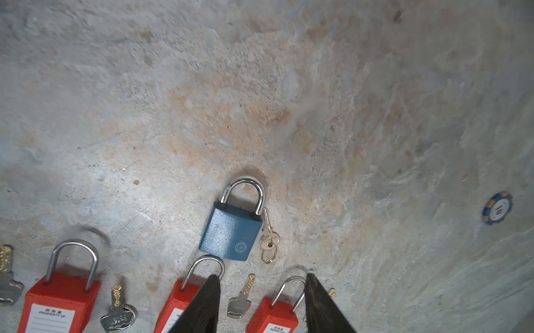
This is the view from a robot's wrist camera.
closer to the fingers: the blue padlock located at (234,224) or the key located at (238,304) the blue padlock
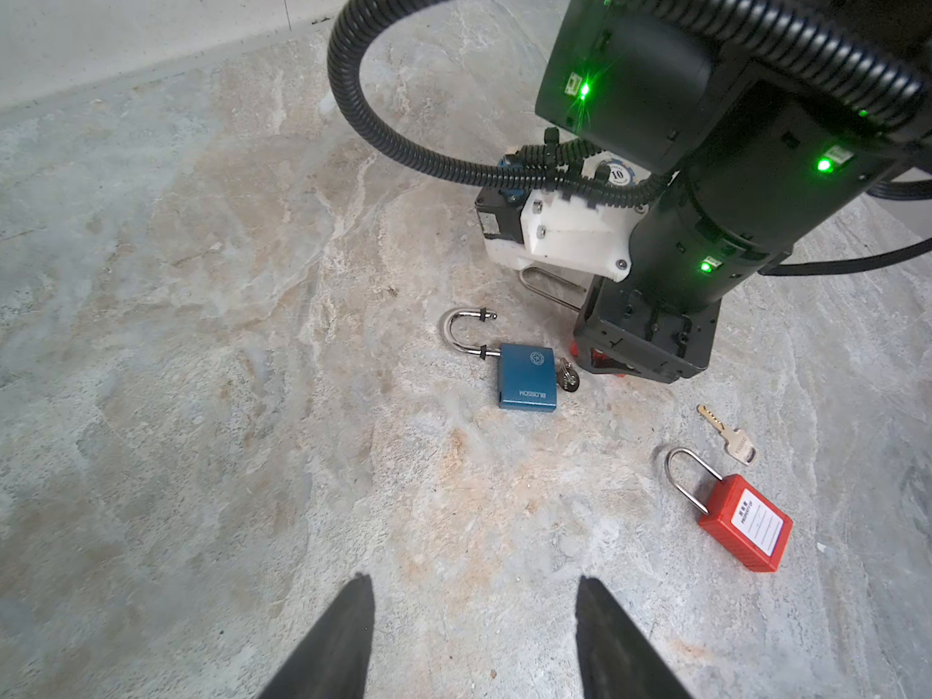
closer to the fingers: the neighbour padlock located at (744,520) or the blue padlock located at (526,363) the blue padlock
